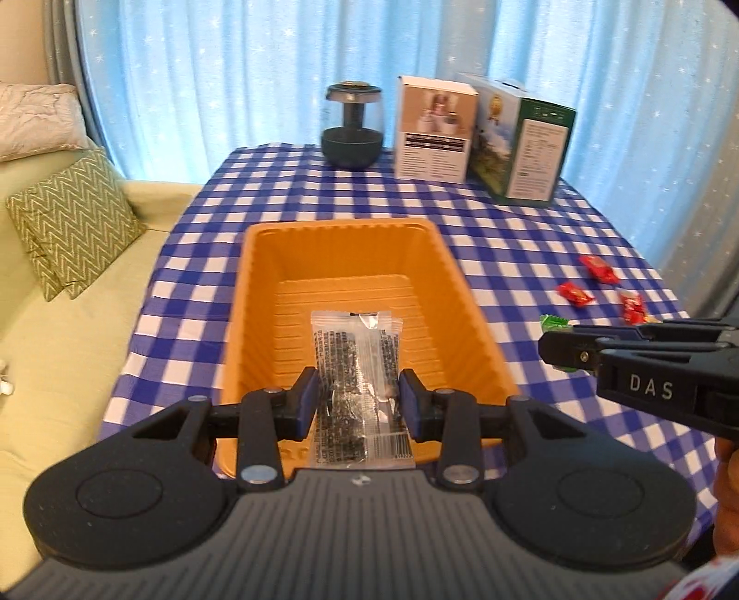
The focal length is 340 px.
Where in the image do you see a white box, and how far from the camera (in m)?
(437, 134), 0.560 m

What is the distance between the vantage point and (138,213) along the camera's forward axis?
102.1 cm

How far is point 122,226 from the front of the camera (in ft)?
3.070

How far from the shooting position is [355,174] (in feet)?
2.044

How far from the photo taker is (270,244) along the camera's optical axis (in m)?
0.373

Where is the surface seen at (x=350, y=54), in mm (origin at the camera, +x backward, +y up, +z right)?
(-721, 599, -24)

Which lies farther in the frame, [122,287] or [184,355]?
[122,287]

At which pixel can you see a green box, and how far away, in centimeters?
[522,148], 49.4 centimeters

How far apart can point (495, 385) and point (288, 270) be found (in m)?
0.257

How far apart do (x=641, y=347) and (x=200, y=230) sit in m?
0.517

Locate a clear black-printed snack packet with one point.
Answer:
(354, 356)

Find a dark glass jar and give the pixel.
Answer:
[352, 125]

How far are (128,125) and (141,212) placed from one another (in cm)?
36.0

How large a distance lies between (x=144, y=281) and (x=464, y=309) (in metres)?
0.921

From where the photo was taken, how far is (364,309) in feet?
1.232

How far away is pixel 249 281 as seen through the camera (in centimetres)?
30.7

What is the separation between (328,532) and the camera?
4.6 cm

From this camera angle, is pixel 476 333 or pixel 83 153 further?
pixel 83 153

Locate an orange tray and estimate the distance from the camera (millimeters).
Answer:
[259, 277], 339 millimeters

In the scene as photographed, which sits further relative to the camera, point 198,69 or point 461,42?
point 198,69

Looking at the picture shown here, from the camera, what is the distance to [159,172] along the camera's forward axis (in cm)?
108.9

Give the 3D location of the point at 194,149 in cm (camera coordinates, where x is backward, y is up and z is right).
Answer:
(-100.2, 48.3, -56.3)
